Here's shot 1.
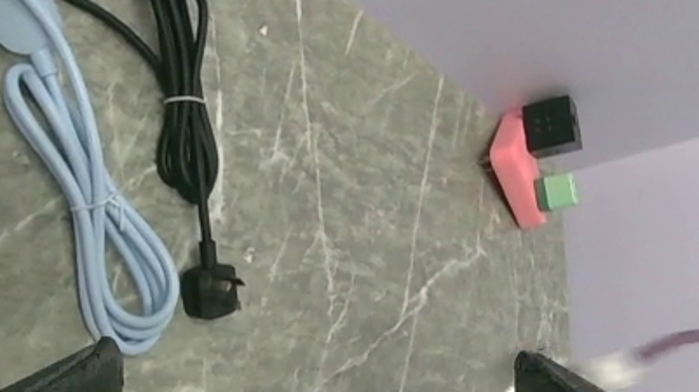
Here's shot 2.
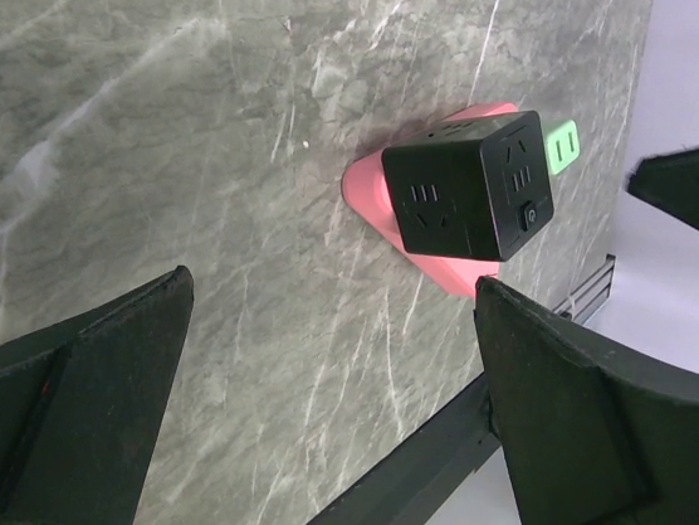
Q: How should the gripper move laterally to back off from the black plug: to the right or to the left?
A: Left.
